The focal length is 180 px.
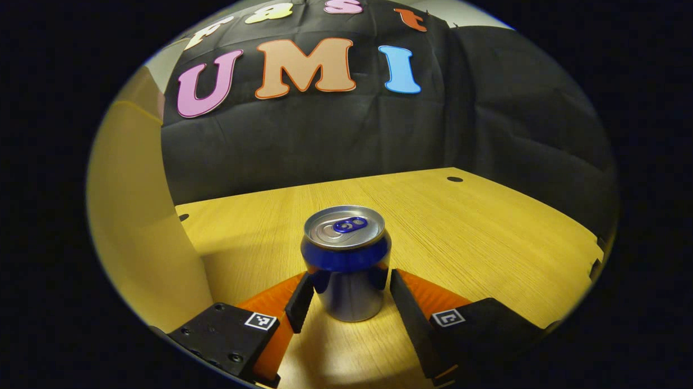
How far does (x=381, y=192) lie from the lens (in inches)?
17.79

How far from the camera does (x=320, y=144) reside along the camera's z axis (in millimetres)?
541

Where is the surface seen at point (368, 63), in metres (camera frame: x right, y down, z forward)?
(0.069, -0.508, 0.441)

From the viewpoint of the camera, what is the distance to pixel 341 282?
0.100 m

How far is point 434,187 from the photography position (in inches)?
18.51

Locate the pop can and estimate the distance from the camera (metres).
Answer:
[345, 262], 0.096 metres

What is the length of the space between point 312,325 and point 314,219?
5.01 inches

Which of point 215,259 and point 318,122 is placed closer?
point 215,259

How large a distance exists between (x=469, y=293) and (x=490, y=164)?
0.624 meters

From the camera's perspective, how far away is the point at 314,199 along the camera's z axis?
0.432 m

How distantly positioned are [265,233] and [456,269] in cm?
31.4

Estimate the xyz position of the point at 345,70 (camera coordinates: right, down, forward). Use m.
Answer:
(-0.006, -0.458, 0.442)

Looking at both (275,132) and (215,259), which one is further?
(275,132)

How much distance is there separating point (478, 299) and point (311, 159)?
573 mm

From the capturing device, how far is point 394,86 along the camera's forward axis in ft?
1.598

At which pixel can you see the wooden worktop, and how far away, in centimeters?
[474, 235], 24.2 centimeters

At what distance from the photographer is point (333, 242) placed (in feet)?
0.329

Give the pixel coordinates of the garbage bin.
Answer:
(132,218)

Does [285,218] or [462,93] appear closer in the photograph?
[285,218]

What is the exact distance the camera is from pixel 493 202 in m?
0.346
